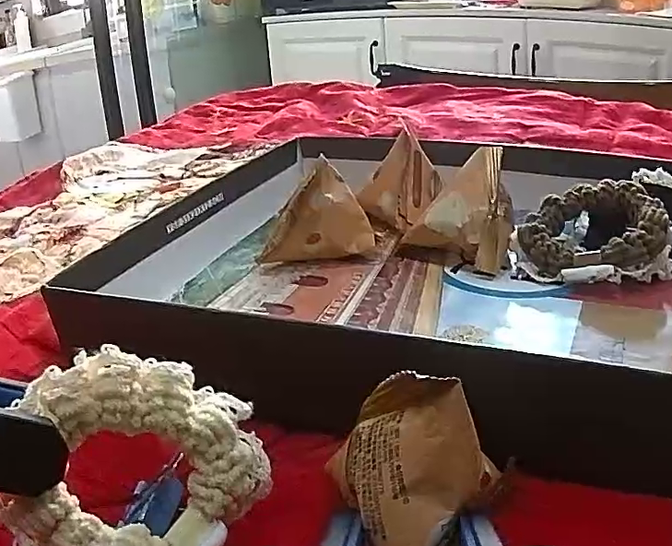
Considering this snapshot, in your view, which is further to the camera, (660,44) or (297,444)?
(660,44)

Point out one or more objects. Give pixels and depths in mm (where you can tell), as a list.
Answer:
- shallow black box (510, 406): 183 mm
- brown ring (593, 221)
- brown pyramid packet (418, 461): 139 mm

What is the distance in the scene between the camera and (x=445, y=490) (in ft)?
0.452

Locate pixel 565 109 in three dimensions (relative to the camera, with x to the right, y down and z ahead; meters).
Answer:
(0.204, -0.153, 0.590)

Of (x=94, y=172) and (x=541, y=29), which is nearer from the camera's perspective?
(x=94, y=172)

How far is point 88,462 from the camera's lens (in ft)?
0.715

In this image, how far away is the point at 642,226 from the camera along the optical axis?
274mm

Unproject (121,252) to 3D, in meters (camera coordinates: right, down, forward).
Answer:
(-0.097, -0.011, 0.301)

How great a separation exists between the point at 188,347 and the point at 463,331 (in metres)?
0.103

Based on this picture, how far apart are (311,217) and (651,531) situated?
0.208 m

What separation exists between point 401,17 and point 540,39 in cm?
42.5

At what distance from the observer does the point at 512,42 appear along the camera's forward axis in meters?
1.798

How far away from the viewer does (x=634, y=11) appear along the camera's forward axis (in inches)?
66.52

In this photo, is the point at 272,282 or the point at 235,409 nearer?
the point at 235,409

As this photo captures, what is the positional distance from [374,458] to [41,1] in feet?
13.165

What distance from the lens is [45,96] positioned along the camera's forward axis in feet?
8.834

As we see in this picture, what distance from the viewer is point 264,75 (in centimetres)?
236.3

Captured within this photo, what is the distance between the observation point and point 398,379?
5.81 inches
